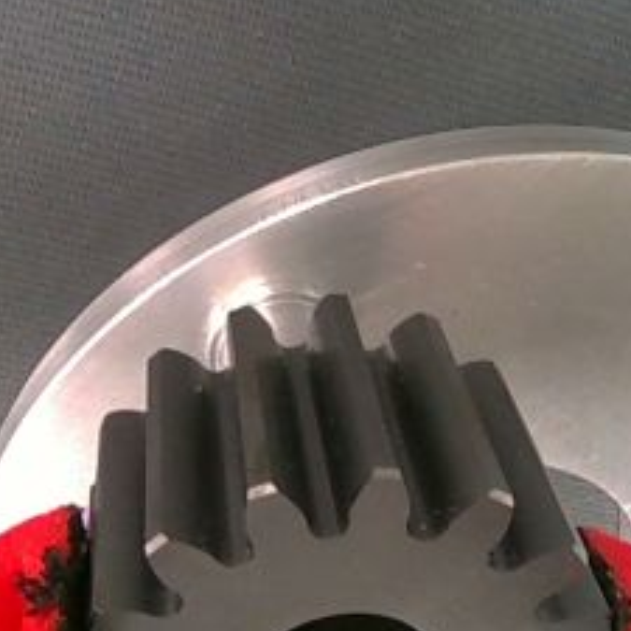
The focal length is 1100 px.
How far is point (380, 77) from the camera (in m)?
0.119
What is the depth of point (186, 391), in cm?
9.3
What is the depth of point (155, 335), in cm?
12.6
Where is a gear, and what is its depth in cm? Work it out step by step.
Position in the image: (343, 584)
Edge pixels: (93, 566), (584, 566)
Span in the image = 584 - 93 = 491 px
Real span ~ 3.7 cm
Distance from the camera = focal length * real span / span in the image = 1100 * 3.7 / 491 = 8.3 cm
